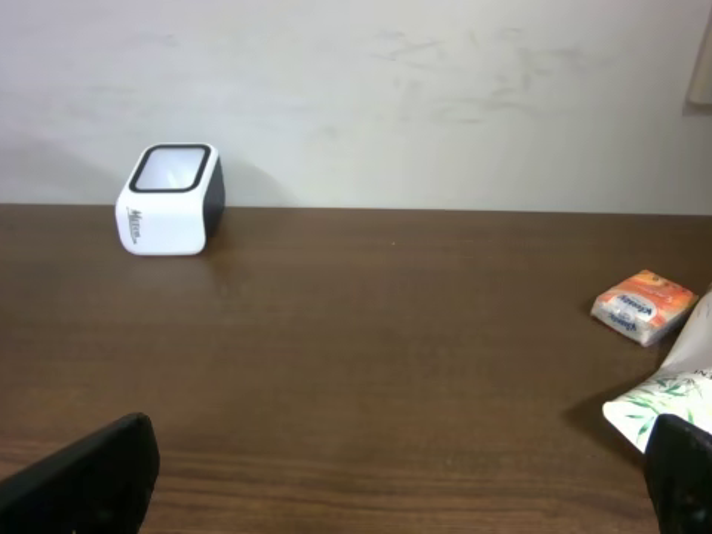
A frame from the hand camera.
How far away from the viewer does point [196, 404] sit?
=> around 0.34 metres
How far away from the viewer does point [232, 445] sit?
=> around 0.31 metres
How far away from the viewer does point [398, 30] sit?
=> around 0.54 metres
